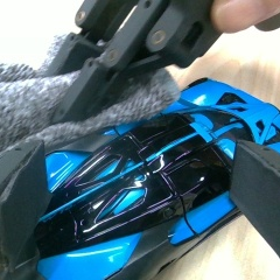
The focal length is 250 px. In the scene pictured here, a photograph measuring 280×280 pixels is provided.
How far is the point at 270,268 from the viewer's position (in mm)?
112

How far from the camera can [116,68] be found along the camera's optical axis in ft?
0.34

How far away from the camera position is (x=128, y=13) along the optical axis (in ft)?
0.43

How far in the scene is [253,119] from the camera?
13.0 centimetres

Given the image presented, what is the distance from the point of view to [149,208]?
91 millimetres

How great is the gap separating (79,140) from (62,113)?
1.7 centimetres

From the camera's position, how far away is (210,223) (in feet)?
0.32

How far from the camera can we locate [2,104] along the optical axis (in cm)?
10.3

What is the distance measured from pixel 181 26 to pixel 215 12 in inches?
0.49

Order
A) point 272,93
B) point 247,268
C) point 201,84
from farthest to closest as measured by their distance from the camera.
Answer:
point 272,93 > point 201,84 > point 247,268

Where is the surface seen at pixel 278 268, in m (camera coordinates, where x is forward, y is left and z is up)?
(0.112, -0.058, -0.054)

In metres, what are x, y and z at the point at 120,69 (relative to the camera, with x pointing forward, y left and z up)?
(0.104, 0.008, 0.029)

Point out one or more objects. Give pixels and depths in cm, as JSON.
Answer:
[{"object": "blue toy car", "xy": [147, 193], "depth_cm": 9.2}]

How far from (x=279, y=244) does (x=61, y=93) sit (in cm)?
10.0

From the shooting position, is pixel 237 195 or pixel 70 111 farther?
pixel 70 111

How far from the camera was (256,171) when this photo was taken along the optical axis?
80mm

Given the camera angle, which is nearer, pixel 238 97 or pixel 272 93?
pixel 238 97

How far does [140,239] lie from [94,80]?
2.59 inches
